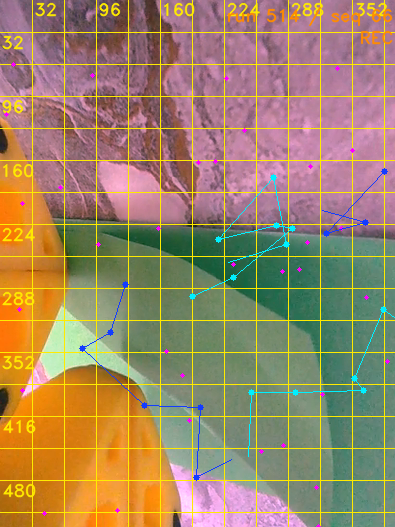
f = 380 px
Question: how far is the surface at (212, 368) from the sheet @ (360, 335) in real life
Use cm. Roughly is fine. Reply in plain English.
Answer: A string stretched from the sheet @ (360, 335) to the surface at (212, 368) would measure 4 centimetres.

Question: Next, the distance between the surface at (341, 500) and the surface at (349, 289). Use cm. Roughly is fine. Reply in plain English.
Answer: In the real scene, the surface at (341, 500) and the surface at (349, 289) are separated by 7 centimetres, point to point.

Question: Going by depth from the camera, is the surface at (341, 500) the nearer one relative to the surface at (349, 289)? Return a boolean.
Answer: False

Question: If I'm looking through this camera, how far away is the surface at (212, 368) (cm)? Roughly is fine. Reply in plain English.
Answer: From where the picture was taken, the surface at (212, 368) is about 9 centimetres away.

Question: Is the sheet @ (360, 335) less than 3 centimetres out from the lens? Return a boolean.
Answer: False

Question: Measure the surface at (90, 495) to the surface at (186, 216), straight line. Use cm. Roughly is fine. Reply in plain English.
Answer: The direct distance between the surface at (90, 495) and the surface at (186, 216) works out to 5 centimetres.

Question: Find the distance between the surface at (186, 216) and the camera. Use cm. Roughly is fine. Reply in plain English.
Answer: The distance between the lens and the surface at (186, 216) is 7 centimetres.

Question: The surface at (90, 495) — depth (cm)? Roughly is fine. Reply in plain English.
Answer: From where the picture was taken, the surface at (90, 495) is about 6 centimetres away.

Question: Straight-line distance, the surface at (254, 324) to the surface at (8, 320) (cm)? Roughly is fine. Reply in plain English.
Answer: Measured in 3D, the distance from the surface at (254, 324) to the surface at (8, 320) is 5 centimetres.

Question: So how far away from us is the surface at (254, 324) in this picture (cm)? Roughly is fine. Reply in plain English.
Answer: The range from the camera to the surface at (254, 324) is 8 centimetres.

